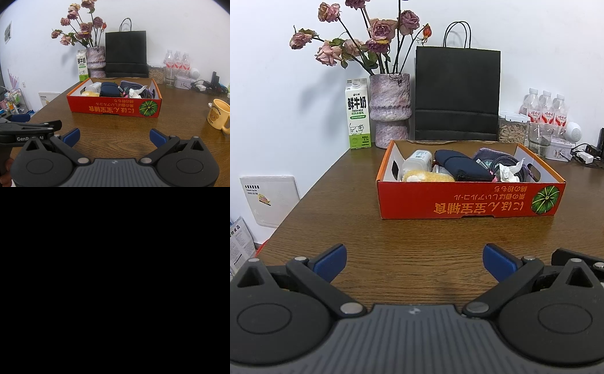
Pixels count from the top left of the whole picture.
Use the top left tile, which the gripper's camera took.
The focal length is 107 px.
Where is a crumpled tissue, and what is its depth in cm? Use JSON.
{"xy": [135, 92], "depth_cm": 39.5}
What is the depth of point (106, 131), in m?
0.302
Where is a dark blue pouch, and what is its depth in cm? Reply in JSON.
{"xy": [110, 90], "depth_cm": 37.4}
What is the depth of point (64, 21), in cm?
45.9
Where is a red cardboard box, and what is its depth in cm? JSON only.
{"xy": [115, 107], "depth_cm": 34.6}
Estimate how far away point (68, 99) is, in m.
0.366
